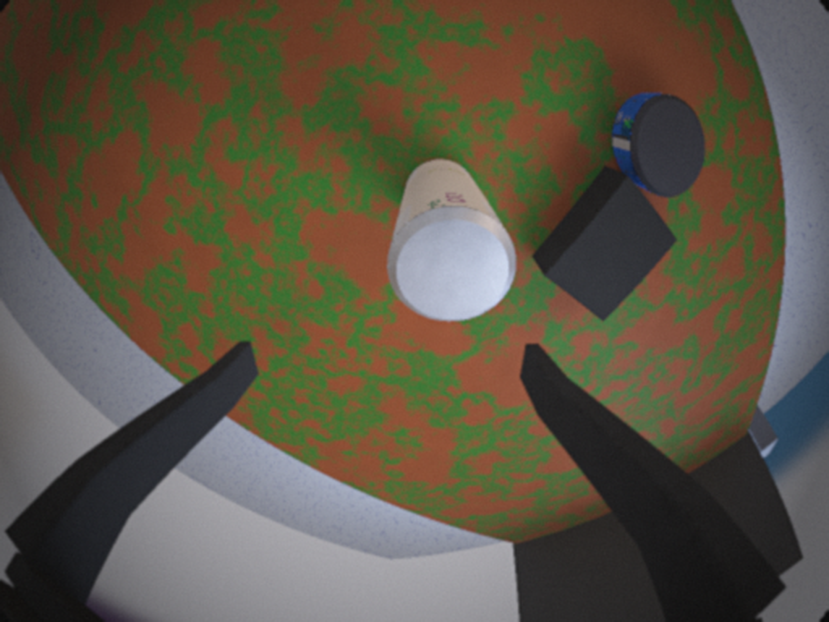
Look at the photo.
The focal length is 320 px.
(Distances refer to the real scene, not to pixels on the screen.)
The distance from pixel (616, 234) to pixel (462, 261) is 16.7 centimetres.
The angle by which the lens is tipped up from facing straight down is 35°.
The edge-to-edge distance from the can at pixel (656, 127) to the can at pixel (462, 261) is 12.2 centimetres.
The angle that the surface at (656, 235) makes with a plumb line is 90°.
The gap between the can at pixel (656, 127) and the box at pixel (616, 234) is 0.6 centimetres.
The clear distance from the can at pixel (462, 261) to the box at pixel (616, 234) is 7.0 centimetres.
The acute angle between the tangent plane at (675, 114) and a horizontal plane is 0°.
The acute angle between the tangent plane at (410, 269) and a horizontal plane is 0°.
